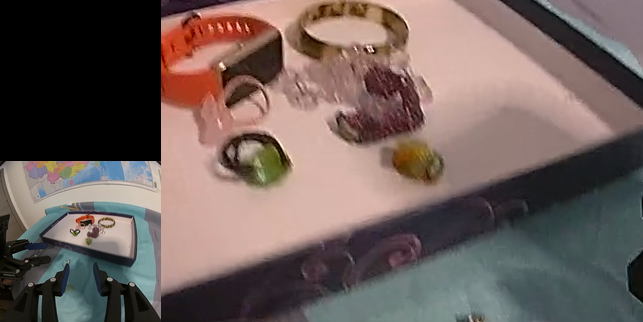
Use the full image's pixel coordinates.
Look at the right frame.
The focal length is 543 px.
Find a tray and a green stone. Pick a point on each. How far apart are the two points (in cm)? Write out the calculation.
Tray: at (566, 46), depth ≈ 27.7 cm
Green stone: at (260, 164), depth ≈ 20.0 cm
Difference across the image ≈ 16.1 cm
Depth difference = 27.7 − 20.0 = 7.7 cm
Distance = √(difference across the image² + depth difference²) = √(16.1² + 7.7²) = 17.8 cm
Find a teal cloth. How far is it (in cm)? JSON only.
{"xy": [566, 266], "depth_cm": 19.4}
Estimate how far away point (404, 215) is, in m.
0.161
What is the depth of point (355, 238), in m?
0.155
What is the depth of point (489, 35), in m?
0.312
